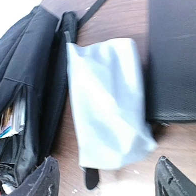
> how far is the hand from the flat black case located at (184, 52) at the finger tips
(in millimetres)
roughly 163 millimetres
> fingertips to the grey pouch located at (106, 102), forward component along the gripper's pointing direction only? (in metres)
roughly 0.102 metres
